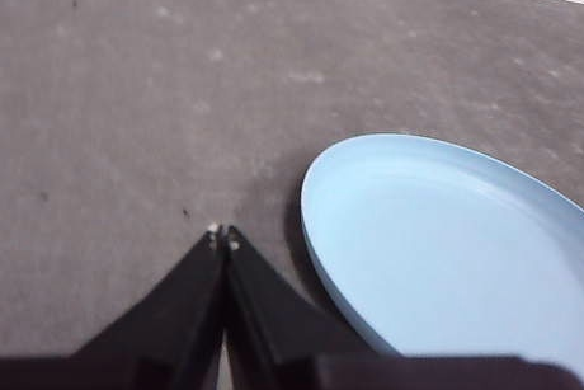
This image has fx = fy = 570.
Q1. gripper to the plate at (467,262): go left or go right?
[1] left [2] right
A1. [2]

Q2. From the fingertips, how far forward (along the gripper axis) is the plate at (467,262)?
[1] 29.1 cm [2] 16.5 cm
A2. [2]

